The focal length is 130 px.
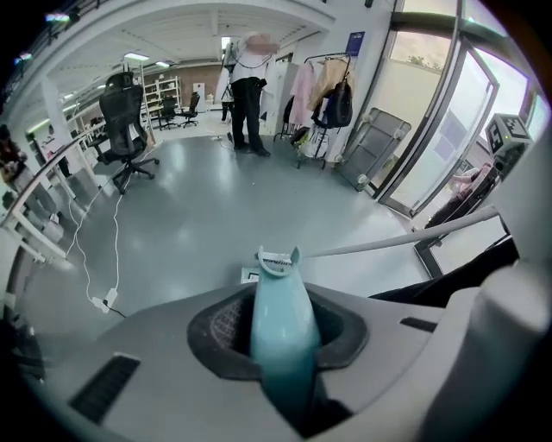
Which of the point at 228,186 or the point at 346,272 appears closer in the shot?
the point at 346,272

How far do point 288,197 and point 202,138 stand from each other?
2030mm

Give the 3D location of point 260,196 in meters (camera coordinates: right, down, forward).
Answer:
(-0.157, -0.217, 1.225)

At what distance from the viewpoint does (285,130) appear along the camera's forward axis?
2.389 meters

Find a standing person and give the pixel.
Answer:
[247,90]

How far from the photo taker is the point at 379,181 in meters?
1.604

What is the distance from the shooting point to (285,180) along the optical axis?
1.474 meters

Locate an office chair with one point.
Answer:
(120, 116)

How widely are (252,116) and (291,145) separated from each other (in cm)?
104.8

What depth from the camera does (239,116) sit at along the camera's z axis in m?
1.594

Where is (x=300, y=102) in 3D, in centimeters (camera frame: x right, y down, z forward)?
(38.5, -186.5, 164.5)

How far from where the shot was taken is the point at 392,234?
1.267m

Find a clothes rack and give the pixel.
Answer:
(321, 90)

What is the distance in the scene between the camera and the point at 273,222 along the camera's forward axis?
3.476 feet

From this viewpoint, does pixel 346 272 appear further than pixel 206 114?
No

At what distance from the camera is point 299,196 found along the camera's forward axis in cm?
133.6

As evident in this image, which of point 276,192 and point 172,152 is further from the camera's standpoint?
point 172,152

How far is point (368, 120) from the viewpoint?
1458 millimetres

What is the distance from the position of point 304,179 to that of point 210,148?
1.477m

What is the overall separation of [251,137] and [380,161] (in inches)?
73.02
